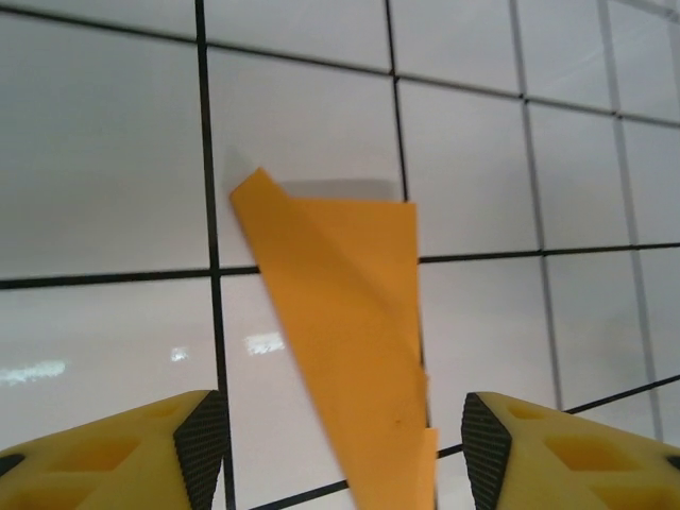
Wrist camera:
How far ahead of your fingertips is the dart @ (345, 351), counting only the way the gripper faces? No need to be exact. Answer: 3 inches
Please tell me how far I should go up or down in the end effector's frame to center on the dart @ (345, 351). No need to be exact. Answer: 2 inches down
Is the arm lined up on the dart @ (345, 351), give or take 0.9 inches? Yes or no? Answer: no
